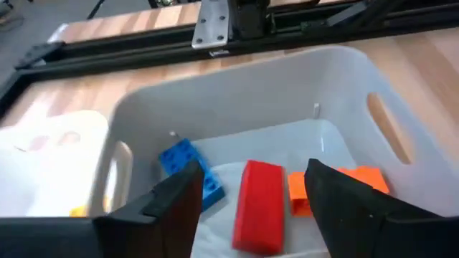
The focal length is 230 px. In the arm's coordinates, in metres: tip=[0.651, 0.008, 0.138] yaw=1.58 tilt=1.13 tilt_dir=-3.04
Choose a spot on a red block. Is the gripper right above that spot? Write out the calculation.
Red block: at (258, 208)
Spot straight below the gripper: (265, 227)
Error right in the image ≈ -0.004 m
Error up in the image ≈ 0.013 m
Image right, in the arm's axes = (cos(yaw), sin(yaw)) = (cos(1.58), sin(1.58)) = (-0.009, 1.000)
Image up, in the arm's axes = (-sin(yaw), cos(yaw)) = (-1.000, -0.009)
Move = error right · image right + error up · image up = -0.004 · (-0.009, 1.000) + 0.013 · (-1.000, -0.009) = (-0.013, -0.004) m
New position = tip + move = (0.651, 0.008) + (-0.013, -0.004) = (0.638, 0.004) m
Distance to move = √((-0.013)² + (-0.004)²) = 0.014 m
Lined up (within 0.02 m)? 0.014 < 0.02, so yes
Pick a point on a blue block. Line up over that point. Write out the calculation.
Blue block: at (179, 154)
Spot straight below the gripper: (265, 227)
Error right in the image ≈ -0.071 m
Error up in the image ≈ 0.072 m
Image right, in the arm's axes = (cos(yaw), sin(yaw)) = (cos(1.58), sin(1.58)) = (-0.009, 1.000)
Image up, in the arm's axes = (-sin(yaw), cos(yaw)) = (-1.000, -0.009)
Move = error right · image right + error up · image up = -0.071 · (-0.009, 1.000) + 0.072 · (-1.000, -0.009) = (-0.071, -0.072) m
New position = tip + move = (0.651, 0.008) + (-0.071, -0.072) = (0.580, -0.064) m
Distance to move = √((-0.071)² + (-0.072)²) = 0.101 m
Already lined up (within 0.02 m)? 0.101 ≥ 0.02, so no
